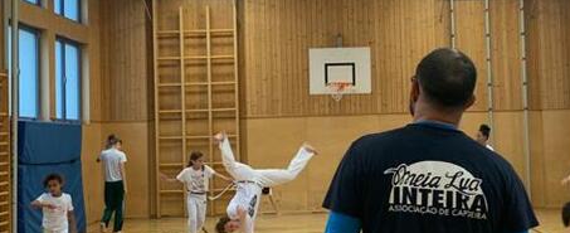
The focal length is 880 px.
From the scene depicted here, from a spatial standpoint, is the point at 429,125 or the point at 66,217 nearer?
the point at 429,125

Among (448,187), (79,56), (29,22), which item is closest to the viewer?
(448,187)

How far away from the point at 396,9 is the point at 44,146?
861 cm

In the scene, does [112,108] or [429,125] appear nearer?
[429,125]

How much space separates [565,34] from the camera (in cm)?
1987

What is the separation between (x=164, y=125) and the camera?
20.2 metres

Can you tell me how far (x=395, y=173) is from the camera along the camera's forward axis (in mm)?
2195

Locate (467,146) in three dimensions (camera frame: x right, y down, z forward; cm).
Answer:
(46, 8, 224)

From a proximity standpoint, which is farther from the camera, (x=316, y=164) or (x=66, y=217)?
(x=316, y=164)

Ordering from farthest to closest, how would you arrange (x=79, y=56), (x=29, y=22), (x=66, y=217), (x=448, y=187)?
1. (x=79, y=56)
2. (x=29, y=22)
3. (x=66, y=217)
4. (x=448, y=187)

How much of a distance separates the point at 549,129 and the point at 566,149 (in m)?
0.60

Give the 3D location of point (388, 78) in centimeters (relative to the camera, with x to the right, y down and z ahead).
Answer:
(235, -86, 2006)

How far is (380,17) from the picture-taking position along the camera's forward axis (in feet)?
65.7

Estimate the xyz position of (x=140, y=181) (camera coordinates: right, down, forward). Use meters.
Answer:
(-3.28, 1.48, 20.29)

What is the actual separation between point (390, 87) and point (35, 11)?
8012mm

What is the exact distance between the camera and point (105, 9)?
20.5 meters

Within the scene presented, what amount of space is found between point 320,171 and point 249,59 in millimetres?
3003

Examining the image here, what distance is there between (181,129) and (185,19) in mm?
2526

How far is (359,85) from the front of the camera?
65.5 feet

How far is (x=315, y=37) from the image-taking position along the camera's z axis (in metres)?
20.1

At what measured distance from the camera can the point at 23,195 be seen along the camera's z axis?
47.8 ft

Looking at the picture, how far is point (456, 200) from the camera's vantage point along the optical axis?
2.18 m

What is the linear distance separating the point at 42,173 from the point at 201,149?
5328mm
